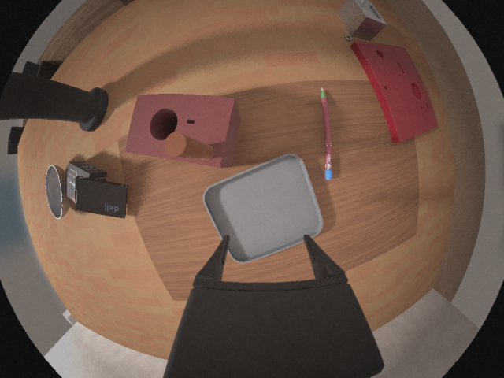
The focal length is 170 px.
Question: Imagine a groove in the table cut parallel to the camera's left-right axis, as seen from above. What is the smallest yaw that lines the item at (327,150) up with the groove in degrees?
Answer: 88°

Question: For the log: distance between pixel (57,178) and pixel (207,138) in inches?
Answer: 18.0 inches

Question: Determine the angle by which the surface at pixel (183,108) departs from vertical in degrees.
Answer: 90°

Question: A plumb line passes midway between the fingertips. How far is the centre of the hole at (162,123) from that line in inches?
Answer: 5.7 inches

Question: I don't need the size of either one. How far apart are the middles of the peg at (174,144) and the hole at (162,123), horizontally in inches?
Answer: 2.2 inches

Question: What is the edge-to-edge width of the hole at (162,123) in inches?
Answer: 1.3 inches

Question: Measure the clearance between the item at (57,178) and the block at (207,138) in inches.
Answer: 10.1 inches

